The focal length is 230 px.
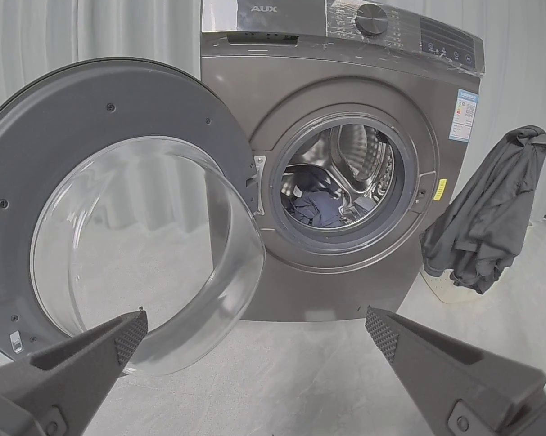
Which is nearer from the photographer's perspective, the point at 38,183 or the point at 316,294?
the point at 38,183

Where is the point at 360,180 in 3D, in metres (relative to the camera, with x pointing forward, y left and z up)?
(0.807, -0.315, 0.132)

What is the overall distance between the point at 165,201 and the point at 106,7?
2.905ft

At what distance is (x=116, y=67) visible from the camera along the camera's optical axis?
16.1cm

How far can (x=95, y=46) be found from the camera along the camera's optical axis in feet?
2.062

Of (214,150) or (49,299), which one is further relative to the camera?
(214,150)

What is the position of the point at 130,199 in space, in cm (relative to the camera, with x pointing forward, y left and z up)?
(97.9, 67.0, 7.9)

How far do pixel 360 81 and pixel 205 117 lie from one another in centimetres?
29.7

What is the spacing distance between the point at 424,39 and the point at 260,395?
0.864m

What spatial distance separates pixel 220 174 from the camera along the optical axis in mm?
319

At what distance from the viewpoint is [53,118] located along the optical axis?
13.1 centimetres

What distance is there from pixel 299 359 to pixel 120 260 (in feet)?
2.596

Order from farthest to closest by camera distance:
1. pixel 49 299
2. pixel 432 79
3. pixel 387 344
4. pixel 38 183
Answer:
pixel 432 79
pixel 49 299
pixel 38 183
pixel 387 344

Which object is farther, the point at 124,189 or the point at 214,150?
the point at 124,189

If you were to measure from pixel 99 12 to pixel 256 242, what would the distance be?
1.097 m

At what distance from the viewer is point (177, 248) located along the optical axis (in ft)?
3.186

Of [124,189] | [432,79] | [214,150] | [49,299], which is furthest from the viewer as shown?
[124,189]

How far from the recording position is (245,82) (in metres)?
0.363

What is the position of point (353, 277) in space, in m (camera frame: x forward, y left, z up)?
(0.616, -0.217, -0.161)

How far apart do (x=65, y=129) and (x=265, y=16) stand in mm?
344

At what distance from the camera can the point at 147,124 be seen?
0.211 meters

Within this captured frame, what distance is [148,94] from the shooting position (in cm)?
19.6

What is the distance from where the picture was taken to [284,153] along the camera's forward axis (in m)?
0.437
